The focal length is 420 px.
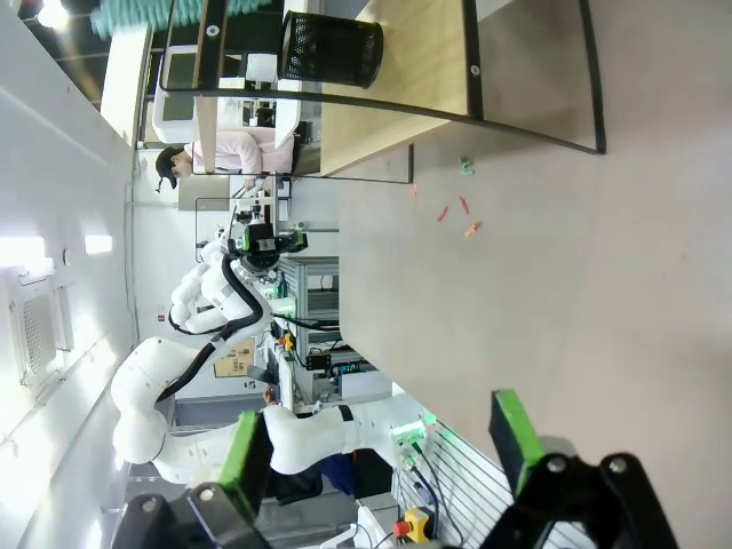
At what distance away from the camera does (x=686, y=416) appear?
0.262 metres

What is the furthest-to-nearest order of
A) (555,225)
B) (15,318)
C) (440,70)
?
(15,318) → (555,225) → (440,70)

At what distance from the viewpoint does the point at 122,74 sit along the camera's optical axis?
176.27 inches

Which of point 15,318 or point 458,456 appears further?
point 15,318

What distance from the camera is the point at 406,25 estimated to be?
366 mm

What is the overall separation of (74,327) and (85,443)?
1.130 metres

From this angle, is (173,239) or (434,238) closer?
(434,238)

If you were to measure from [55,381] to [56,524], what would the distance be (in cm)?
122.2

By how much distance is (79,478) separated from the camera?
9.436ft

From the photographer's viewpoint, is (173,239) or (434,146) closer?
(434,146)

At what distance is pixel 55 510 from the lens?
227.4 centimetres

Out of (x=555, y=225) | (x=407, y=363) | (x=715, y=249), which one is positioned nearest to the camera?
(x=715, y=249)

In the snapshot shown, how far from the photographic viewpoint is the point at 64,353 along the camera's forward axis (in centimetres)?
310.3

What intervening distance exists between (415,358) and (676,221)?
69.0 cm

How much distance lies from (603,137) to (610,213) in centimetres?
7.8

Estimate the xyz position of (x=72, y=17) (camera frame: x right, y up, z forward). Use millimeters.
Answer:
(-3323, 3137, 3238)

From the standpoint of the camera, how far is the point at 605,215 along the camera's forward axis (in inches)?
14.31

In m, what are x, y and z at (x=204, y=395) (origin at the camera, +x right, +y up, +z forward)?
(-2.138, -1.492, 5.393)

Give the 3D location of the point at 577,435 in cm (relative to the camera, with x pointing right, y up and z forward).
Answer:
(24.7, -16.7, 40.7)

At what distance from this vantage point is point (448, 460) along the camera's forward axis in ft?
2.940

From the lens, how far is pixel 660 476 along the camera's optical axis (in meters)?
0.280

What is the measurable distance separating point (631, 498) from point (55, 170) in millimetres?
4411

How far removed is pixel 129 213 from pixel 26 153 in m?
2.742
